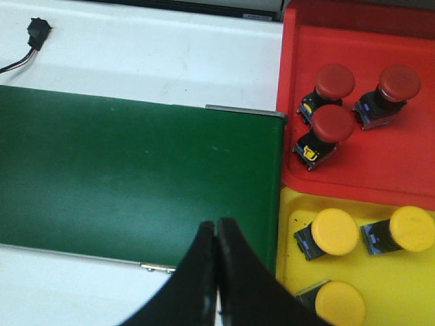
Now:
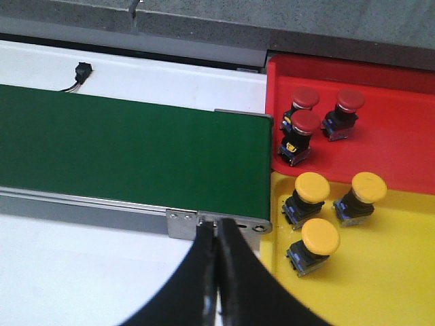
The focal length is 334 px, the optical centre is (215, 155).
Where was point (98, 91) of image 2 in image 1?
[61, 60]
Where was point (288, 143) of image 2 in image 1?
[306, 147]
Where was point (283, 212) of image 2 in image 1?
[295, 237]
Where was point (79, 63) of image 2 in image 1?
[32, 19]
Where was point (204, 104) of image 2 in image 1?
[198, 76]
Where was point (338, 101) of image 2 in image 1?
[381, 85]
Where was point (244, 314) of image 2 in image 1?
on the gripper
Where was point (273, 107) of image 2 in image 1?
[289, 84]
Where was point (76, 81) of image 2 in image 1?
[31, 48]
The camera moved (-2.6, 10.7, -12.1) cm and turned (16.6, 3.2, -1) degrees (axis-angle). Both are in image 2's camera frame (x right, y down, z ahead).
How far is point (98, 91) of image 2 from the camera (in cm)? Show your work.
In image 1: (61, 60)
Lens distortion: small
With the camera's turn undone = (61, 60) rotated by (-16.6, -3.2, 1) degrees = (45, 155)
Disparity in y = 155 - 91 = 64 px
Pixels from centre = 155 - 155 = 0 px
Depth = (focal length · move down - pixels from centre · move ahead) / disparity = (334 · 10.7 - 0 · (-12.1)) / 64 = (3573.8 - 0) / 64 = 3573.8 / 64 = 55.8 cm
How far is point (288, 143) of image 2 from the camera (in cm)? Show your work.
In image 1: (306, 147)
Lens distortion: small
With the camera's turn undone = (306, 147) rotated by (-16.6, -3.2, 1) degrees = (288, 247)
Disparity in y = 247 - 143 = 104 px
Pixels from centre = 247 - 155 = 92 px
Depth = (focal length · move down - pixels from centre · move ahead) / disparity = (334 · 10.7 - 92 · (-12.1)) / 104 = (3573.8 - (-1113.2)) / 104 = 4687 / 104 = 45.1 cm
